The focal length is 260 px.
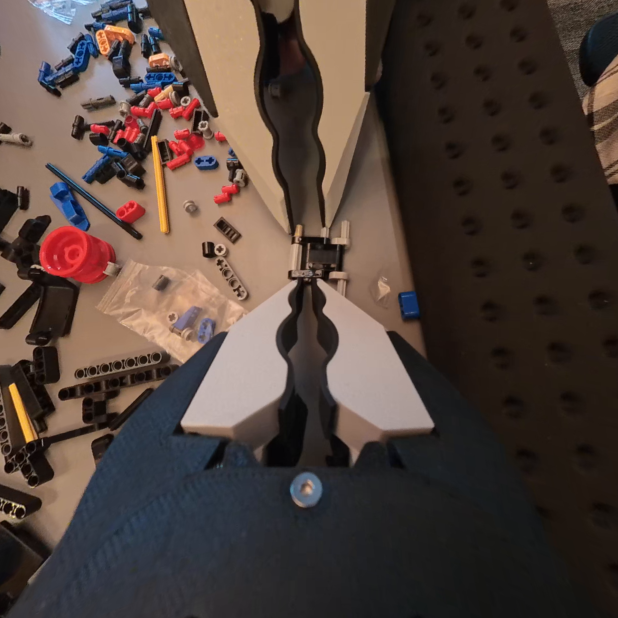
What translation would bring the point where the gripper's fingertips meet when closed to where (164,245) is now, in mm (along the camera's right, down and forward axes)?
(-95, -26, 18)

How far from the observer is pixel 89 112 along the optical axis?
0.635ft

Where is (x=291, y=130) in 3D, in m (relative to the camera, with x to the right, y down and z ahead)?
(-0.012, -0.119, 0.173)

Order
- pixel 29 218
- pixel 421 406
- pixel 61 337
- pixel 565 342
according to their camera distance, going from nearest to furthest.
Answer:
pixel 421 406, pixel 565 342, pixel 61 337, pixel 29 218

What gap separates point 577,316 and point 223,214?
0.20 meters

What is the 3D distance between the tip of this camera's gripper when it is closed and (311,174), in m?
0.07

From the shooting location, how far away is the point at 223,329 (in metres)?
0.15

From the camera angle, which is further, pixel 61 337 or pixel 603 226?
pixel 61 337

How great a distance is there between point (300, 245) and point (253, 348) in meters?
0.09

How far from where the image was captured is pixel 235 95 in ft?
0.36

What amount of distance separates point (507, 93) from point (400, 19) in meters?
0.08

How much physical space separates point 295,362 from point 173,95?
0.20m

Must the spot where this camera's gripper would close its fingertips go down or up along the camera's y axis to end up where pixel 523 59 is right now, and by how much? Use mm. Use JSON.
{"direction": "up", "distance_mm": 120}

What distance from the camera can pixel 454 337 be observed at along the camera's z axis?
0.13 m

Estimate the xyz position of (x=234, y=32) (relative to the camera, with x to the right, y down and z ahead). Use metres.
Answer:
(-0.028, -0.105, 0.098)

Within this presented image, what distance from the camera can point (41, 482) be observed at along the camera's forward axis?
14.7 cm

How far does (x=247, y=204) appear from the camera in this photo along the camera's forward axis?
16.8 centimetres

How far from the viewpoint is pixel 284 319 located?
3.95 inches

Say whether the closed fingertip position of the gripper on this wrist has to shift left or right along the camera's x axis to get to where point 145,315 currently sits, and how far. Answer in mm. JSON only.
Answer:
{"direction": "left", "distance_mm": 101}

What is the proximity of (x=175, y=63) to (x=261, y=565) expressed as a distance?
276 mm

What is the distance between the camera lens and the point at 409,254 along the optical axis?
0.15 m

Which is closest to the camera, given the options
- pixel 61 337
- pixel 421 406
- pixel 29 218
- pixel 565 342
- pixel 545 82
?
pixel 421 406

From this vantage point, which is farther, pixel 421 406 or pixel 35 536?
pixel 35 536

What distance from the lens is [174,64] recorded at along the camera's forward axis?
18.6 cm

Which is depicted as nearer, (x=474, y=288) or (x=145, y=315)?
(x=474, y=288)

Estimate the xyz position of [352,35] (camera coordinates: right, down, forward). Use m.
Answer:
(0.017, -0.106, 0.100)

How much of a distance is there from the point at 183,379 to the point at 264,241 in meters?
0.11
